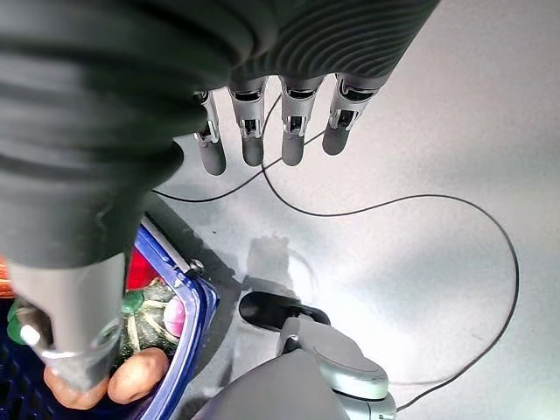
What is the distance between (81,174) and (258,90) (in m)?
0.099

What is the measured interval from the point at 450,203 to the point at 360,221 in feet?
0.664

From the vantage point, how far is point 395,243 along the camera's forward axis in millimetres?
618

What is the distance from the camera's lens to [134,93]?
46 millimetres

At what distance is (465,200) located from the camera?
616 mm

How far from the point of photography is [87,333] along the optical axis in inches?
3.07

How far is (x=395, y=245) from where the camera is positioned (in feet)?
2.025

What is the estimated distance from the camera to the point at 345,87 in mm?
114

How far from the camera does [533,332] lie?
56.6cm

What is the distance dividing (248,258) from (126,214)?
0.584m

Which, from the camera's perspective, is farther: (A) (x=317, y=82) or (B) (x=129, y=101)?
(A) (x=317, y=82)

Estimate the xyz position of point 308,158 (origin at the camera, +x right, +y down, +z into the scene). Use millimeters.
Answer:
(99, -158, 662)

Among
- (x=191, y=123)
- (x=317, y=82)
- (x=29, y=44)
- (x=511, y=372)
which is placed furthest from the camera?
(x=511, y=372)

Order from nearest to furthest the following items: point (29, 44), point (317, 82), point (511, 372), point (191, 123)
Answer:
point (29, 44) < point (191, 123) < point (317, 82) < point (511, 372)

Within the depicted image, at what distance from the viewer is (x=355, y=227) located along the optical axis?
0.630m

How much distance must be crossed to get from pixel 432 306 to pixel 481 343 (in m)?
0.119

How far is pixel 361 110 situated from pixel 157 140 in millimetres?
118

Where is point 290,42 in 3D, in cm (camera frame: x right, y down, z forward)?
(0.6, -4.6, 7.0)

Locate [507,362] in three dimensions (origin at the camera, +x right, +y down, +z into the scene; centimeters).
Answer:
(49.8, 28.7, 56.3)

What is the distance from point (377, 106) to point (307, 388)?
659 millimetres

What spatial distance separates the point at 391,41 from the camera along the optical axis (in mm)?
78
